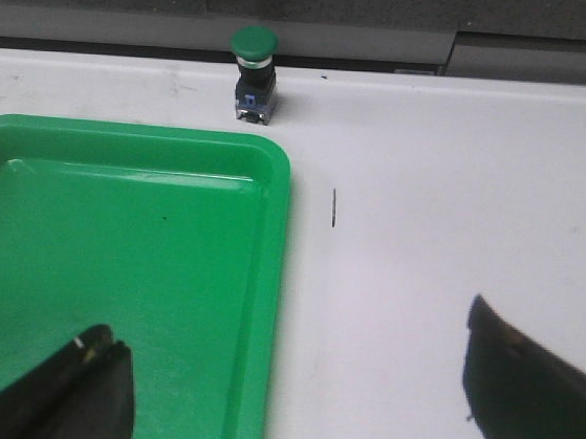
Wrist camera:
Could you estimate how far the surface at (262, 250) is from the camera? 35.0 cm
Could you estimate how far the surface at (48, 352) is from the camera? 33.0 cm
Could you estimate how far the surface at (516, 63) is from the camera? 49.4 cm
